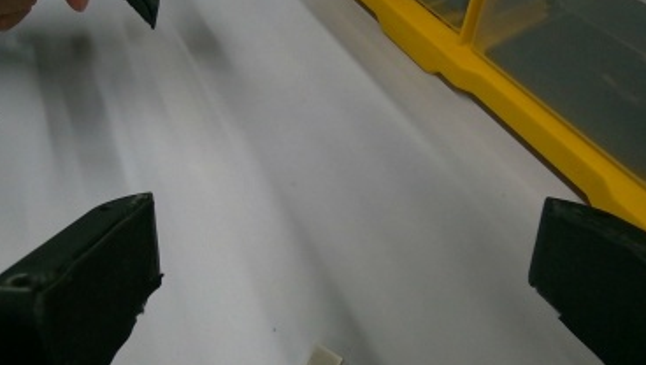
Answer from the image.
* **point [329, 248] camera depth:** 7.2 in
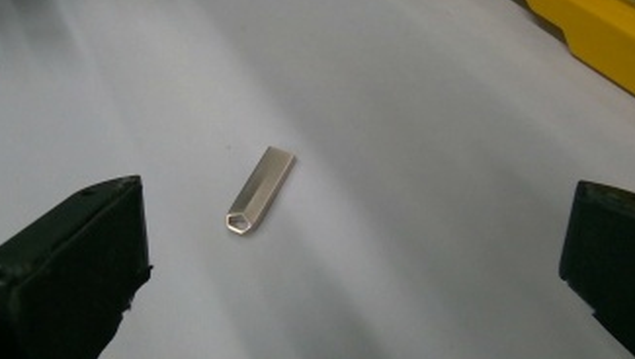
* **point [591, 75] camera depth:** 7.2 in
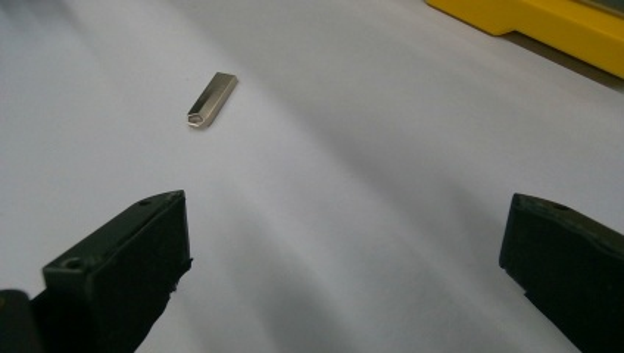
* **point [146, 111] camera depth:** 6.9 in
